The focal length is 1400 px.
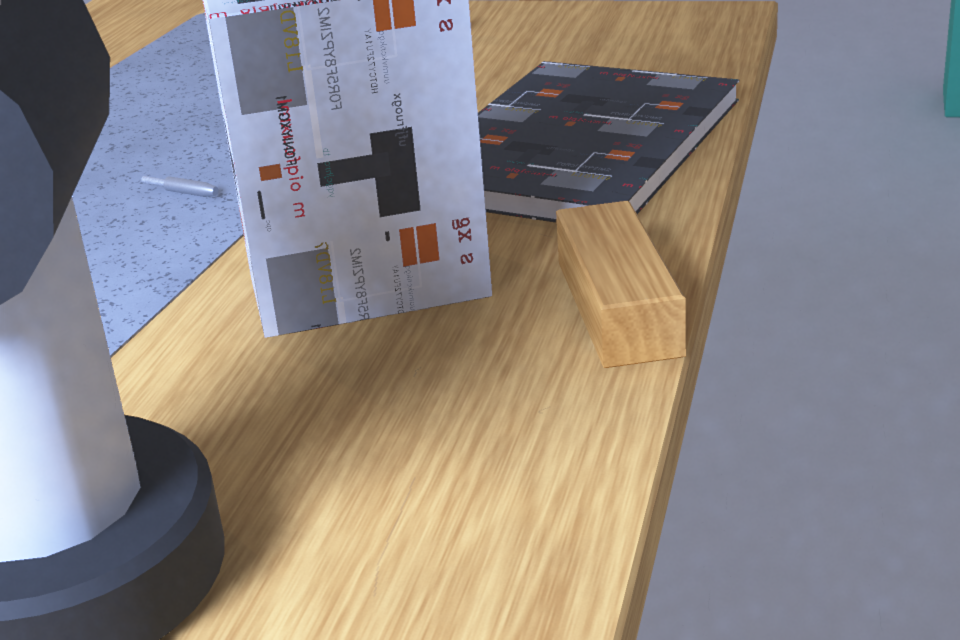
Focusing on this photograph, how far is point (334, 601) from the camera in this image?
462mm

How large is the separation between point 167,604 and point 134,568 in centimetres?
2.0

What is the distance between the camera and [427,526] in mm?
493

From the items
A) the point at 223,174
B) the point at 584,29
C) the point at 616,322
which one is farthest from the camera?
the point at 584,29

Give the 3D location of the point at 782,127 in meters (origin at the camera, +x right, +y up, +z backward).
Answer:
(0.615, 0.391, -2.835)

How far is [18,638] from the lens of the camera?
16.61 inches

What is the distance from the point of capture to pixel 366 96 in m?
0.58

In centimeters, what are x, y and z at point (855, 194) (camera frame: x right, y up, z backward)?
(68.2, 22.8, -253.5)

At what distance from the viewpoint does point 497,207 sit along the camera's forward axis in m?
0.71

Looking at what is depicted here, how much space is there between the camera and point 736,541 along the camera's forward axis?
1.71 m

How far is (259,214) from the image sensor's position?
0.59m

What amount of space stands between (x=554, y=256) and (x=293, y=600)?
0.26m

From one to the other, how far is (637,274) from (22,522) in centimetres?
26.9

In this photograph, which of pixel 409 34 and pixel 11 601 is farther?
pixel 409 34

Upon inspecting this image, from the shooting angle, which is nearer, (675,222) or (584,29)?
(675,222)

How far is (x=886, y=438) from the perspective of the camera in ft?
6.13

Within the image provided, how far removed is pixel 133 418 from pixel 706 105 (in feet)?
1.35

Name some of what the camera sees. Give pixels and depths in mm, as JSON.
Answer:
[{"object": "plug", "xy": [183, 186], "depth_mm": 758}, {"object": "block", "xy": [621, 285], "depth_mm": 575}]
